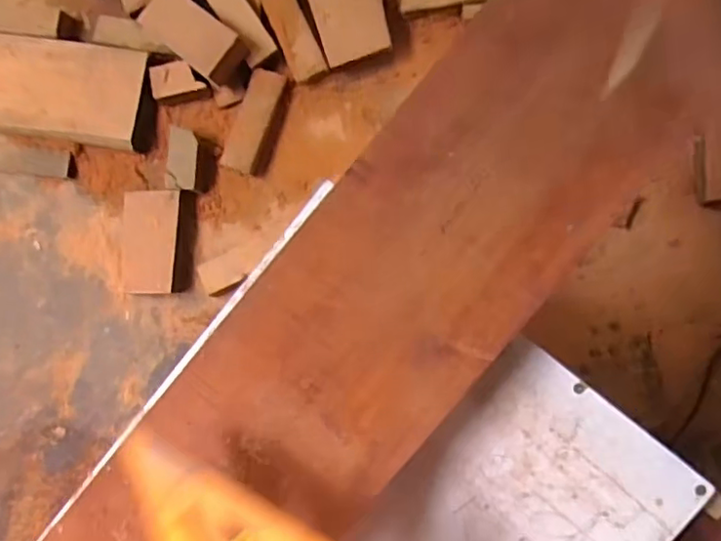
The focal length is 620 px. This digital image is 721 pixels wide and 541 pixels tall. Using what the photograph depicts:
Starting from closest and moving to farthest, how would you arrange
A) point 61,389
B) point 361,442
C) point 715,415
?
1. point 361,442
2. point 715,415
3. point 61,389

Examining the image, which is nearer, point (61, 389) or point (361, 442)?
point (361, 442)

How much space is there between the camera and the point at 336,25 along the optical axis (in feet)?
3.347

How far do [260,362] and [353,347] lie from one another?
76 mm

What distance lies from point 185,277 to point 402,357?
0.705 m

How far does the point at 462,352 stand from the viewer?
47.1 centimetres

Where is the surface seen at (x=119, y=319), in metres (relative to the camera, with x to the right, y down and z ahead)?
(-0.449, 0.092, 1.124)

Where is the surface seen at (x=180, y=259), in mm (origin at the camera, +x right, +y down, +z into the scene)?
(-321, -20, 1078)

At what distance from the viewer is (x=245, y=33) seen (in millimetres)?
1071

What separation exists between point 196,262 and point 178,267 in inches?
1.49

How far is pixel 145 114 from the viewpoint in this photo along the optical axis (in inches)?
42.55

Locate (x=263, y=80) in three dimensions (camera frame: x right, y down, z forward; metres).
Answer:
(-0.170, -0.333, 1.075)

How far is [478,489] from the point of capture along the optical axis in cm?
52.3

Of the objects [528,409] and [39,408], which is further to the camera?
[39,408]

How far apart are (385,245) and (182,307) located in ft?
2.340

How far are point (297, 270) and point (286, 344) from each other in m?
0.059

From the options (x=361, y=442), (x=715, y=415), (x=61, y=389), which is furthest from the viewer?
(x=61, y=389)

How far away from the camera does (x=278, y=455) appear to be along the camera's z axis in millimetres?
489

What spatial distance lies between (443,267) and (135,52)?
2.774 ft

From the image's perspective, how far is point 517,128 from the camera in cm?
47.2

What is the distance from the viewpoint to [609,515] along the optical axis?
51.3 cm

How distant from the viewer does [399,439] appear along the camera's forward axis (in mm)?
479
